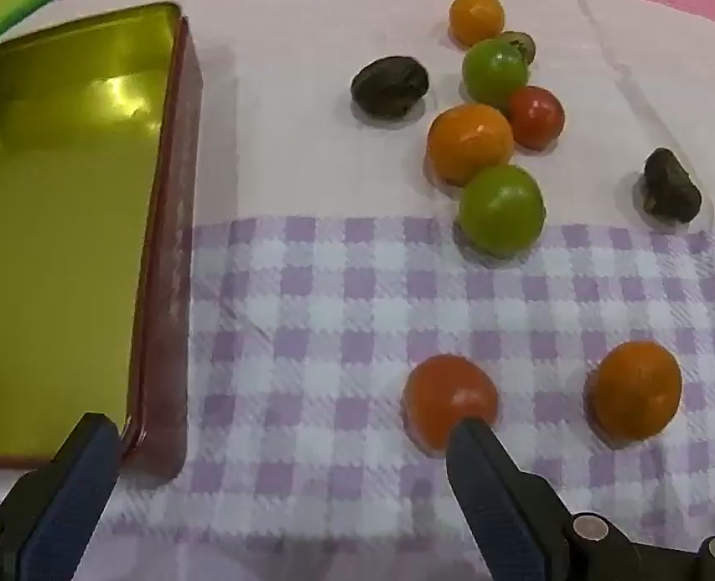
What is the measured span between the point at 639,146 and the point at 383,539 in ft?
0.79

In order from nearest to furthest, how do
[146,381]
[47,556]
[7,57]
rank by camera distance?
1. [47,556]
2. [146,381]
3. [7,57]

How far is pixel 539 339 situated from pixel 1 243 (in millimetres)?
255

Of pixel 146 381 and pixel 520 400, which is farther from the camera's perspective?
pixel 520 400

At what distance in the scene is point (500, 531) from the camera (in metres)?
0.09

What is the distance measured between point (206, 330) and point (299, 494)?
0.07m

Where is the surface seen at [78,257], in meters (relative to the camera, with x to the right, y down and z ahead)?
(-0.127, -0.015, 0.210)

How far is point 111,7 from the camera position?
0.32 metres

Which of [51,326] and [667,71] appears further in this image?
[667,71]

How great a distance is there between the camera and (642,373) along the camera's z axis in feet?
0.53

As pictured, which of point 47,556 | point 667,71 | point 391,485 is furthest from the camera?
point 667,71

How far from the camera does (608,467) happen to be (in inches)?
6.85

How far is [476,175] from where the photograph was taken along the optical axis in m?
0.21

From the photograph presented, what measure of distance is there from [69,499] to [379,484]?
0.379 ft

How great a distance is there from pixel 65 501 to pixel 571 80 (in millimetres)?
317

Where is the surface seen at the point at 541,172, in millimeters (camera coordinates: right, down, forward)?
(92, -57, 239)

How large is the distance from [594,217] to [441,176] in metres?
0.08

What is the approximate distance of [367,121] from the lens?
25.1 centimetres

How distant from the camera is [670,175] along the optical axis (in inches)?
8.21

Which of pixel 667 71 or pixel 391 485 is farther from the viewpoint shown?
pixel 667 71

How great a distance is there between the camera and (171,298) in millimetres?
177

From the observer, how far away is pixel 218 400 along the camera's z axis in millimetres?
183

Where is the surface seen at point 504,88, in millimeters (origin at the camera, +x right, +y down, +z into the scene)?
(77, -101, 242)
